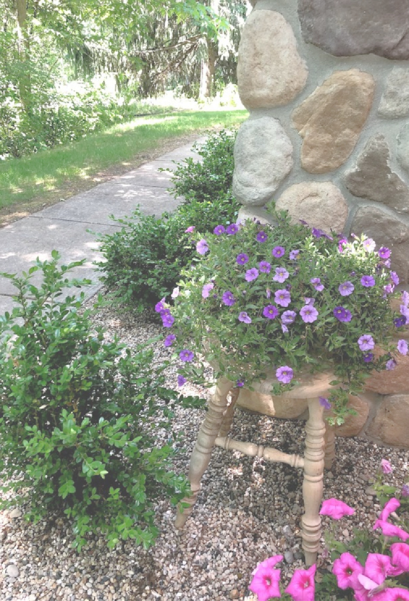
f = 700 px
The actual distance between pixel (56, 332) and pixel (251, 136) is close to 0.67m.
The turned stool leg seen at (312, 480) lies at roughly 1.65m from the camera.
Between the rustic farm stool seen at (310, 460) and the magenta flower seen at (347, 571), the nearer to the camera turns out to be the magenta flower.
